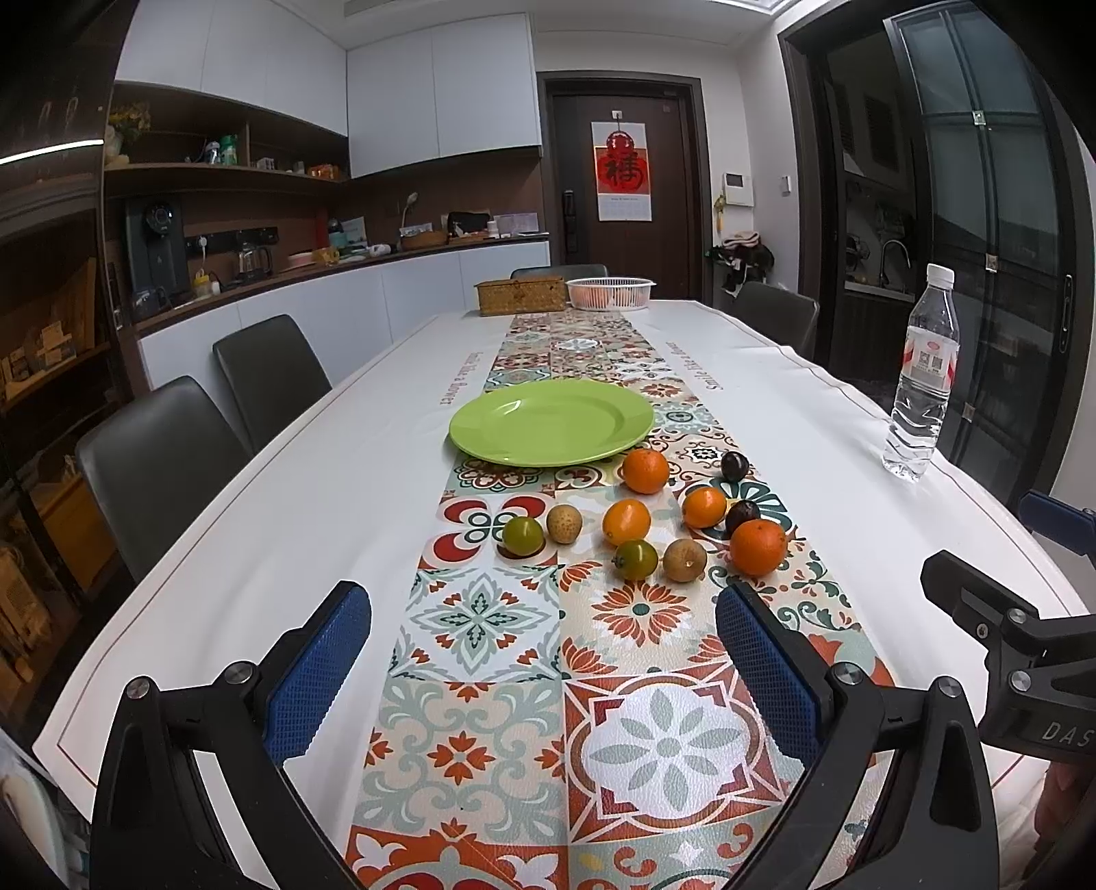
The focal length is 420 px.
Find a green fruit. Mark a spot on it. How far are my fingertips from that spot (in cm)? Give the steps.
Where the fingertips would meet: pixel (542, 574), depth ~ 13.1 cm
Green fruit: pixel (637, 561), depth ~ 25.4 cm
Forward = object depth - fingertip depth = 25.4 - 13.1 = 12.3 cm
Right of the fingertips ~ 5.9 cm
Down from the fingertips ~ 2.5 cm
Straight-line distance = sqrt(forward**2 + right**2 + down**2) = sqrt(12.3**2 + 5.9**2 + 2.5**2) = 13.9 cm
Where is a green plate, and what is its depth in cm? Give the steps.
Pixel: (565, 422)
Edges: (449, 426), (653, 419)
Apparent size = sqrt((653 - 449)**2 + (426 - 419)**2) = 204 px
True size ~ 21.7 cm
Distance from the camera = focal length * true size / apparent size = 420 * 21.7 / 204 = 44.7 cm
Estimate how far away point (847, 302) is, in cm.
168.6
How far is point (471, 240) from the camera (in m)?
1.958
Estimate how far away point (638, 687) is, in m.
0.194
